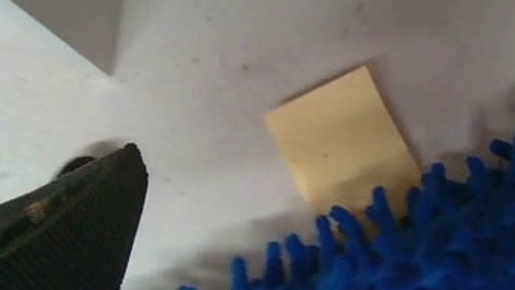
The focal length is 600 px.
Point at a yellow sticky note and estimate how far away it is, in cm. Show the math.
Position in the image: (342, 143)
Endpoints: (315, 90), (370, 200)
Apparent size = sqrt((370 - 315)**2 + (200 - 90)**2) = 123 px
Real size ~ 5.5 cm
Depth = focal length * real size / apparent size = 600 * 5.5 / 123 = 26.8 cm
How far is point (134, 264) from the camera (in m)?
0.265
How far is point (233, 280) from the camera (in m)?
0.254
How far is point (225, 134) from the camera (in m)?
0.280
